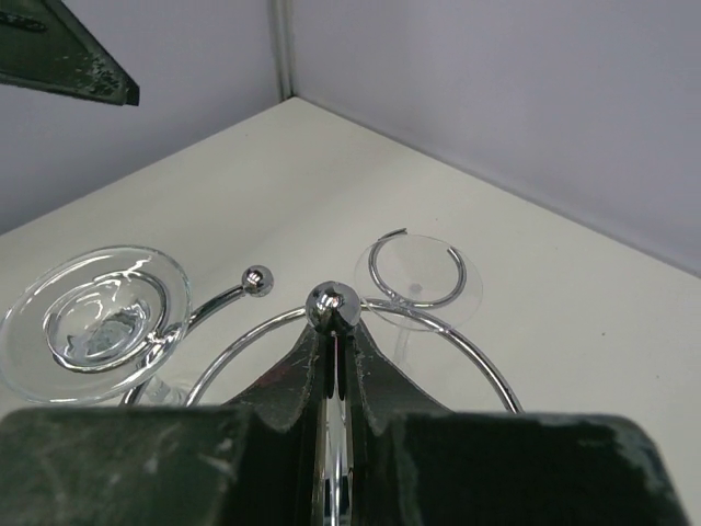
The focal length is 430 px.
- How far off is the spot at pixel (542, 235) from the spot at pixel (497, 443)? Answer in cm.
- 60.3 cm
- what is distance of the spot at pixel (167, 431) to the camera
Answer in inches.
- 1.3 in
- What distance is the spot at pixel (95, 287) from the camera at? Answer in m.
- 0.171 m
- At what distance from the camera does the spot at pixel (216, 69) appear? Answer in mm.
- 749 mm
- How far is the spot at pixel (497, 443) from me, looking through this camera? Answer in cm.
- 3.3 cm
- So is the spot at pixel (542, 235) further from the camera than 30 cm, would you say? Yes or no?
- yes
